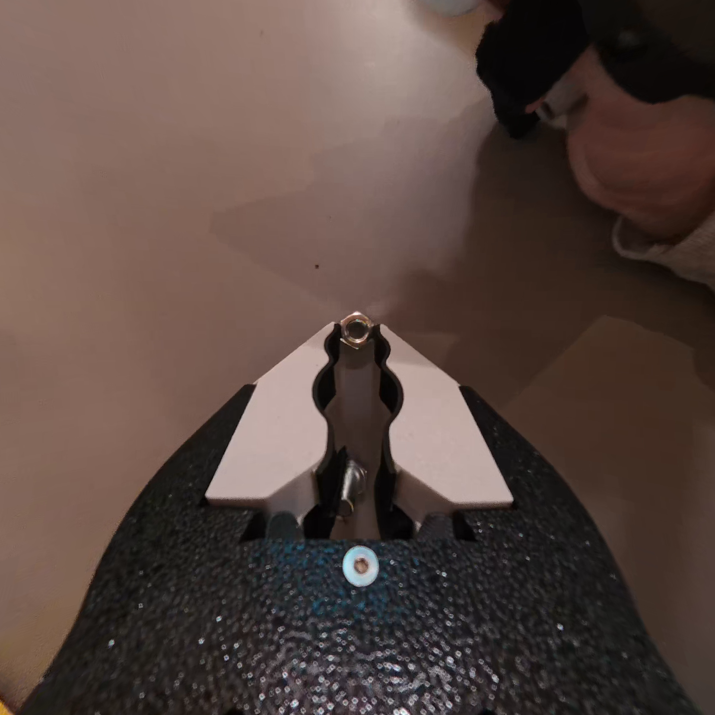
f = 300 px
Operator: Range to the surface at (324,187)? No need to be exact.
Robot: Around 16 centimetres.
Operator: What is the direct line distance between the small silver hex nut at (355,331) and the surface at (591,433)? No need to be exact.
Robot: Around 13 centimetres.
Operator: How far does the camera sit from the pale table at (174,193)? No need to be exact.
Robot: Around 16 centimetres.
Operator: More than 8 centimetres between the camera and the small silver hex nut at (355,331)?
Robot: Yes.
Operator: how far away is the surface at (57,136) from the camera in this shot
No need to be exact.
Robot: Around 17 centimetres.
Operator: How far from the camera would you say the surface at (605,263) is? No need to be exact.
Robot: Around 15 centimetres.
